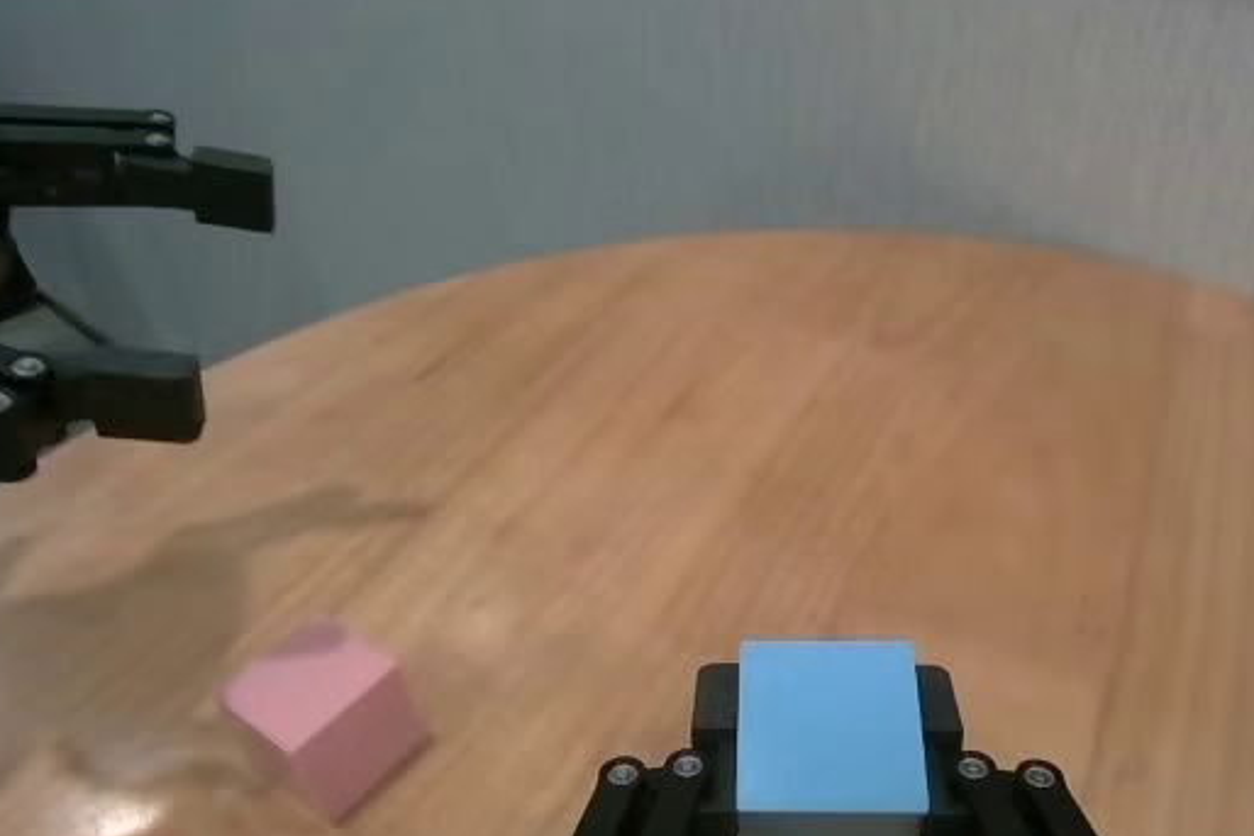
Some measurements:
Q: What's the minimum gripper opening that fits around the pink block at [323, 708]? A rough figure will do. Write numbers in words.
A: Four centimetres.
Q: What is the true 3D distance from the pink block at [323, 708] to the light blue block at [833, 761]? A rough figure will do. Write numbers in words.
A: Thirteen centimetres.
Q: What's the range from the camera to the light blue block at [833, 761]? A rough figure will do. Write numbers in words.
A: Fourteen centimetres.
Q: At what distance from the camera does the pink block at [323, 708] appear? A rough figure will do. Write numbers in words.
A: Twenty-two centimetres.
